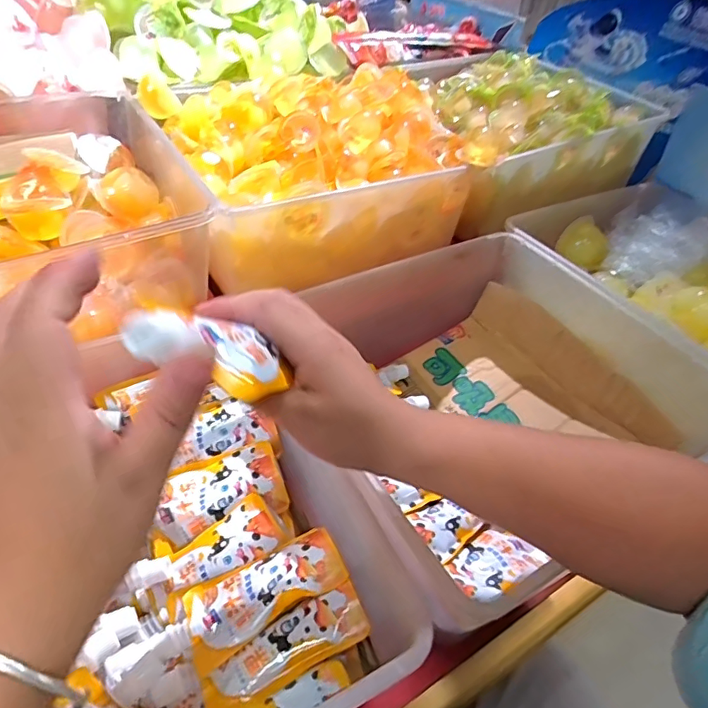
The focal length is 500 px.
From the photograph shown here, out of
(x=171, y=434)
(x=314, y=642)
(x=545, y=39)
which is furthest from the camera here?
(x=545, y=39)

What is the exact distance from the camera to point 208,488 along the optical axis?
14.96 inches

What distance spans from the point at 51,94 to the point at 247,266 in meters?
0.322

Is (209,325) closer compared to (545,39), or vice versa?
(209,325)

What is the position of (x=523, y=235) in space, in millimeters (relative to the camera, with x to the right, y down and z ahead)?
(179, -125, 530)

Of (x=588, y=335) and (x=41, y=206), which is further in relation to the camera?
(x=588, y=335)

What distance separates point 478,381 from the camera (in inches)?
20.82

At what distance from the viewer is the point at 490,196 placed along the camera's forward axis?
1.865ft

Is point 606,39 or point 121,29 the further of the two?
point 606,39

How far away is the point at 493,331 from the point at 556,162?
0.684 feet

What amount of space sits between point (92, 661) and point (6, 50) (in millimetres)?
607

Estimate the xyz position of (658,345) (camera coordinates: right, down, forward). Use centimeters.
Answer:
(26.2, -0.8, 43.0)

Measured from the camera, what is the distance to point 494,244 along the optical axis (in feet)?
1.761

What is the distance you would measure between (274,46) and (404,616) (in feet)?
2.186

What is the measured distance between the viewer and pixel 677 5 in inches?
24.88

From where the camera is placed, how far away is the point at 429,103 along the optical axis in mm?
609

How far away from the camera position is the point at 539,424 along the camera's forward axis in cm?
48.4

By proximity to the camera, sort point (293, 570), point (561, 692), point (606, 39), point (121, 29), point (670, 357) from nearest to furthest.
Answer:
point (293, 570) < point (670, 357) < point (561, 692) < point (121, 29) < point (606, 39)

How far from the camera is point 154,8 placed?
0.608 m

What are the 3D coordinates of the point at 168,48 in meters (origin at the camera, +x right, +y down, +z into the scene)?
(-0.227, -0.373, 0.612)

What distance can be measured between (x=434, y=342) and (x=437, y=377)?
0.050 metres

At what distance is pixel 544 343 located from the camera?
521 millimetres
